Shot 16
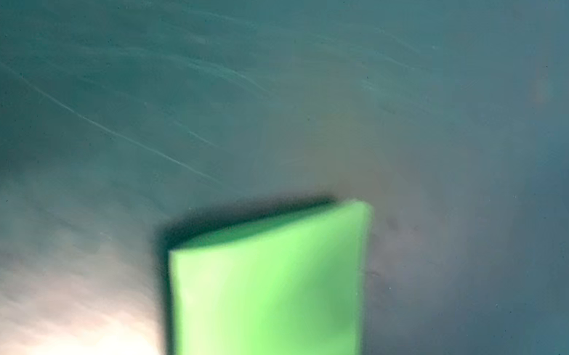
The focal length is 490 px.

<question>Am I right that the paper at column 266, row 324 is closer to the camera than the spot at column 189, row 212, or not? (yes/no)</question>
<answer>No</answer>
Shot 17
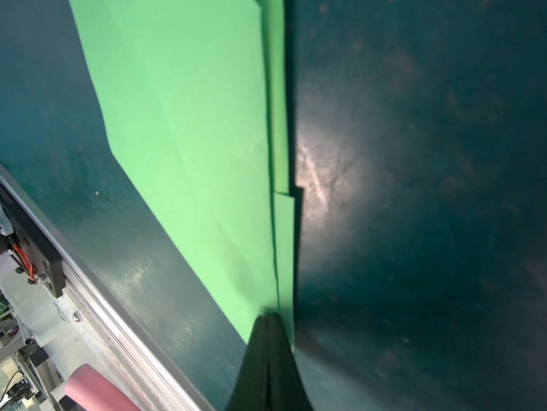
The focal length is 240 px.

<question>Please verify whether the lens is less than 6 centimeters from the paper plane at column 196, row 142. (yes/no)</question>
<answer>No</answer>
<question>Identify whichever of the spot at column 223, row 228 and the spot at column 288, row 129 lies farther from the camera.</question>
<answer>spot at column 223, row 228</answer>
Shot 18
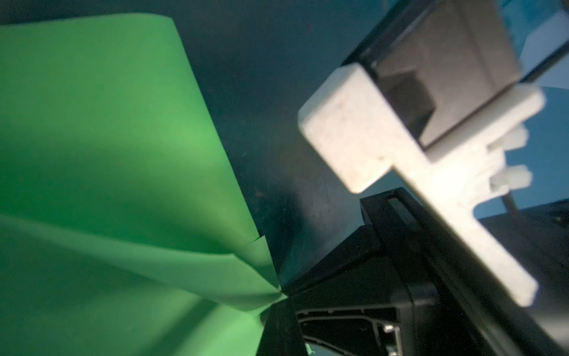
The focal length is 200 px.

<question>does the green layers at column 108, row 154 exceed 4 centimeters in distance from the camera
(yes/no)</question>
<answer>Yes</answer>
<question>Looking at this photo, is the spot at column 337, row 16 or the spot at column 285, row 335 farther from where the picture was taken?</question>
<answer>spot at column 337, row 16</answer>
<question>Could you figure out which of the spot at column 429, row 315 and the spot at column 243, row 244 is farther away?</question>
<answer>spot at column 243, row 244</answer>
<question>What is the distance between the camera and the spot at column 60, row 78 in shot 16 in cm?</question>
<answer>13.6</answer>
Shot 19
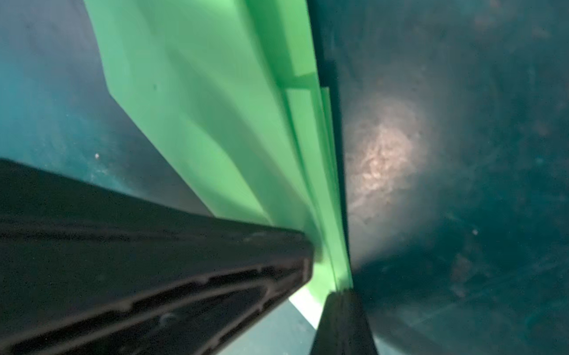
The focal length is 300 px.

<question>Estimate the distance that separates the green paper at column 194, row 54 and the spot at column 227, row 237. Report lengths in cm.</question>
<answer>5.1</answer>
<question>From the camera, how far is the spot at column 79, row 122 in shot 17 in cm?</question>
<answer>11.9</answer>
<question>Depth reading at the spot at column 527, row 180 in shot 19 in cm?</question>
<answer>5.5</answer>
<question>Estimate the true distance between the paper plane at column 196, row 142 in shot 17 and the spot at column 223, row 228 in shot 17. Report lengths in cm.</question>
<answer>3.1</answer>
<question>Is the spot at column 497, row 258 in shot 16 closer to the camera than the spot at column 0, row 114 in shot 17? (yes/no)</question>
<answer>No</answer>
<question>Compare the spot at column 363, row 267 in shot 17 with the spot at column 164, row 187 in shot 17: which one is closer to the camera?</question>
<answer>spot at column 363, row 267 in shot 17</answer>
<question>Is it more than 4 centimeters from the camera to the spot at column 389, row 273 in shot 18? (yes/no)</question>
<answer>Yes</answer>
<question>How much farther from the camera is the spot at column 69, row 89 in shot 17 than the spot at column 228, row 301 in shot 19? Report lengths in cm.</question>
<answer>2.6</answer>
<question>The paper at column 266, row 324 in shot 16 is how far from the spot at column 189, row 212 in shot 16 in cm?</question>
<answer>6.0</answer>
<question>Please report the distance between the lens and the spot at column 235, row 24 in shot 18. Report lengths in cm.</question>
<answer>10.2</answer>
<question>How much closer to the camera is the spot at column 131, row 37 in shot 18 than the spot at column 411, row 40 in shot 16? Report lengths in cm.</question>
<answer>16.0</answer>
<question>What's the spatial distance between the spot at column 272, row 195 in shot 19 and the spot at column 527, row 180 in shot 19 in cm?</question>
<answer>6.8</answer>
